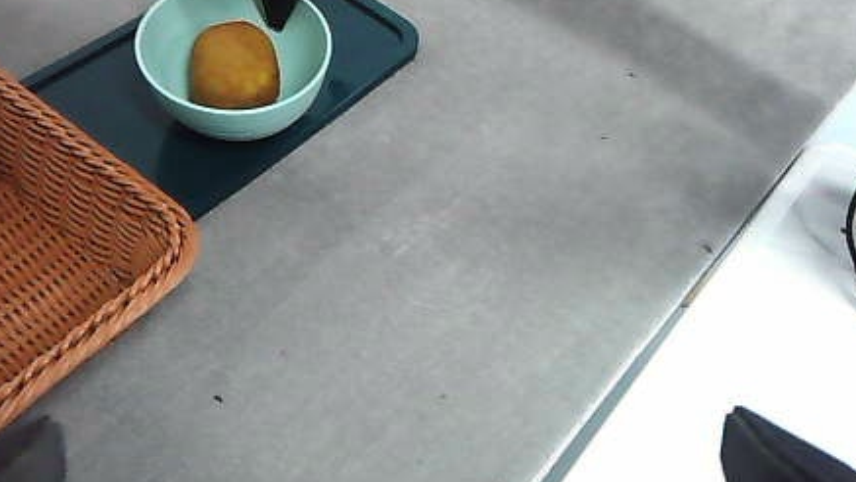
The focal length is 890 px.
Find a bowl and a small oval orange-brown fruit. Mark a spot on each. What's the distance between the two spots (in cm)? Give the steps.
Bowl: at (171, 26), depth ≈ 59.1 cm
Small oval orange-brown fruit: at (236, 75), depth ≈ 56.0 cm
Difference in the image plane ≈ 6.1 cm
Depth difference = 59.1 - 56.0 = 3.1 cm
Total distance = √(difference in the image plane² + depth difference²) = √(6.1² + 3.1²) = 6.8 cm
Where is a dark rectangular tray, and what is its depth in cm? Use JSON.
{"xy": [96, 85], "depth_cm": 60.4}
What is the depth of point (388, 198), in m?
0.572
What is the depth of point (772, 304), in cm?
54.8
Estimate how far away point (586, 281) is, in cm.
54.7
